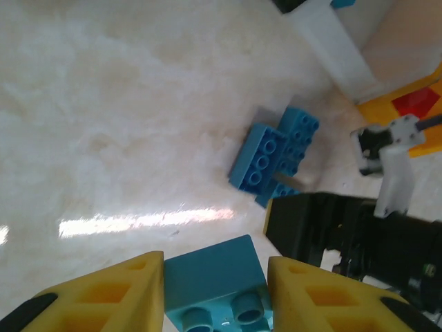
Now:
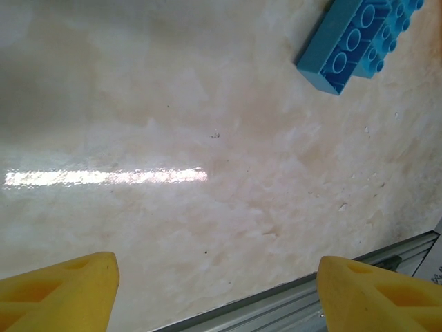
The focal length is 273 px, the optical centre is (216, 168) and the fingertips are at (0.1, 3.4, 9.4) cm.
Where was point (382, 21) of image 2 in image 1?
[285, 145]
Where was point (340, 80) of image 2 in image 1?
[260, 187]
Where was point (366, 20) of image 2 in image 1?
[270, 148]
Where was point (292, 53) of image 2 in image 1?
[224, 172]
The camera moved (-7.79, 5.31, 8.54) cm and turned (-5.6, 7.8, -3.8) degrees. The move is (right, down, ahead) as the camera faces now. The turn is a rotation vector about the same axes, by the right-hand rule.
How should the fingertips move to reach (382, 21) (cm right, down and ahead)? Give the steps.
Same point in image 1: (285, 145)
Lens distortion: small
With the camera's turn undone = (285, 145) rotated by (5.6, -7.8, 3.8) degrees = (249, 122)
Shift in x = 249 - 382 = -133 px
Pixels from centre = 249 - 216 = 33 px
Depth = (focal length * move right - pixels from centre * move ahead) / shift = (273 * (-7.79) - 33 * 8.54) / (-133) = (-2126.67 - 281.82) / (-133) = -2408.49 / (-133) = 18.1 cm
Right of the camera: about 11.2 cm
Down from the camera: about -9.9 cm
From the fingertips = (right, down, depth) - fingertips = (11.2, -9.9, 18.1) - (0.1, 3.4, 9.4) = (11.1, -13.3, 8.7) cm
Between the fingers? no
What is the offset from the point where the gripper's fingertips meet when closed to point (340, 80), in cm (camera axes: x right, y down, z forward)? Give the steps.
Same point in image 1: (260, 187)
Lens distortion: small
With the camera's turn undone = (260, 187) rotated by (5.6, -7.8, 3.8) degrees = (222, 162)
Shift in x = 222 - 340 = -118 px
Pixels from centre = 222 - 216 = 6 px
Depth = (focal length * move right - pixels from centre * move ahead) / shift = (273 * (-7.79) - 6 * 8.54) / (-118) = (-2126.67 - 51.24) / (-118) = -2177.91 / (-118) = 18.5 cm
Right of the camera = (x - centre x) * depth / focal length = (340 - 216) * 18.5 / 273 = 8.4 cm
Down from the camera = (y - centre y) * depth / focal length = (80 - 168) * 18.5 / 273 = -6.0 cm
From the fingertips = (right, down, depth) - fingertips = (8.4, -6.0, 18.5) - (0.1, 3.4, 9.4) = (8.3, -9.4, 9.1) cm
Between the fingers? no
